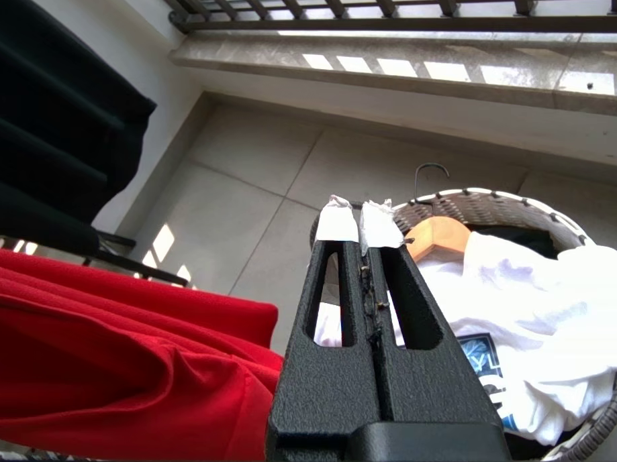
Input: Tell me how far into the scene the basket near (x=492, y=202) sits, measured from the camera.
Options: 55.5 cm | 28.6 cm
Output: 55.5 cm
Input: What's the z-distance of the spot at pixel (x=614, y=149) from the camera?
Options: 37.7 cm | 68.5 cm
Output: 68.5 cm
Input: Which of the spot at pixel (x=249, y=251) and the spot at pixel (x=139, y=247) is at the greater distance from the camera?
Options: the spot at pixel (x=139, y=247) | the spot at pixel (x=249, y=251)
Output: the spot at pixel (x=139, y=247)
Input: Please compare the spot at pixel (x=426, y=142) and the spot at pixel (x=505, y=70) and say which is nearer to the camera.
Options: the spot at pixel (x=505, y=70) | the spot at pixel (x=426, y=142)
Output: the spot at pixel (x=505, y=70)
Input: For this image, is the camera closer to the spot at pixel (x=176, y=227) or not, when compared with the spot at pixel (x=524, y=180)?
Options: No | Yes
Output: No
